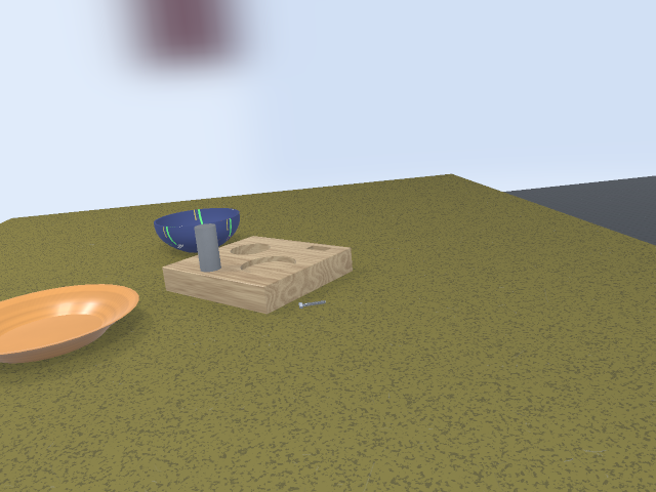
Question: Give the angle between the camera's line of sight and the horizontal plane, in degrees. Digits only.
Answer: 15

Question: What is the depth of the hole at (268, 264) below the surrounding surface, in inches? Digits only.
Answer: 0.2

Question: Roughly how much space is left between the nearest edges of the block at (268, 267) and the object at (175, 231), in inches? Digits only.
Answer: 1.8

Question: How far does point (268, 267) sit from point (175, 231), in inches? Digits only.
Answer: 6.8

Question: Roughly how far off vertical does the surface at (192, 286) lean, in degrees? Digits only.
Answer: 0

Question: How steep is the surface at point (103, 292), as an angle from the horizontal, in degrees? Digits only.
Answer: 30

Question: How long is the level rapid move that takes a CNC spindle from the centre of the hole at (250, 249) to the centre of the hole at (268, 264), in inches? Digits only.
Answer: 2.7

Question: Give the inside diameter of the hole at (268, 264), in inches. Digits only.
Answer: 2.1

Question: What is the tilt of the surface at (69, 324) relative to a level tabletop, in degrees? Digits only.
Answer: 0

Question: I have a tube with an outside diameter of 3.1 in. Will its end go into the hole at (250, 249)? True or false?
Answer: false

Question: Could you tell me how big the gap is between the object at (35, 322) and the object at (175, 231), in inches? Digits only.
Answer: 5.7

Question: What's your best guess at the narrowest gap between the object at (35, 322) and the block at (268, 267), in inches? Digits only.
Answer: 1.9

